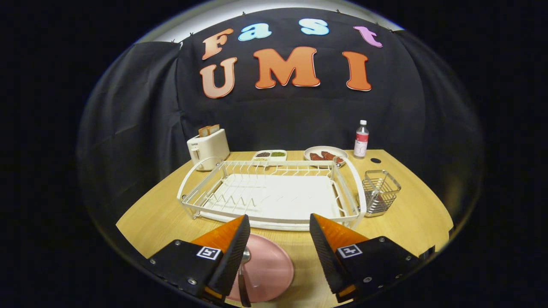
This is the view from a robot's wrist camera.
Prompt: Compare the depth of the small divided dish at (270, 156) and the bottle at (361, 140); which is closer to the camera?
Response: The bottle.

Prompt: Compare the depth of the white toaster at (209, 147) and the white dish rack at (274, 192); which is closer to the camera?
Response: The white dish rack.

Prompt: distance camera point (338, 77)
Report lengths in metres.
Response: Roughly 0.566 m.

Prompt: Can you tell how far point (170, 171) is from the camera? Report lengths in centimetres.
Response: Roughly 76.4 cm.

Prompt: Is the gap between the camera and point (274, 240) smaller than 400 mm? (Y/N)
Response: Y.

